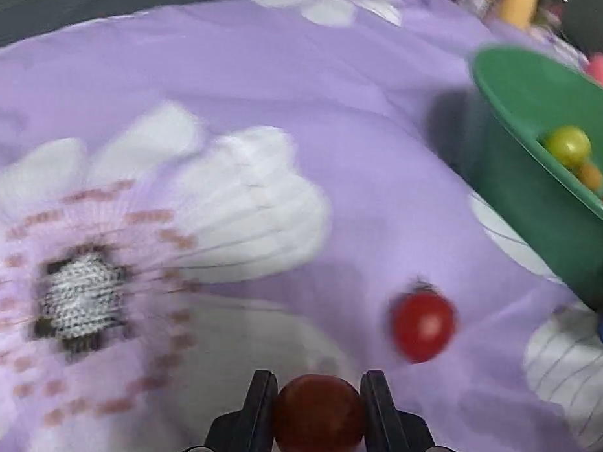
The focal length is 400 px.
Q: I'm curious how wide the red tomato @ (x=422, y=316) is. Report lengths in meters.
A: 0.029 m.
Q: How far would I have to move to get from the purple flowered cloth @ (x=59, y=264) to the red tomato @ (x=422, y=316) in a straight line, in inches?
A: 6.0 in.
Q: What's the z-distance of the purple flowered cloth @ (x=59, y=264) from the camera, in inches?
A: 5.6 in.
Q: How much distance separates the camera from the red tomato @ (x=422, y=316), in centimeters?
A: 15.8 cm.
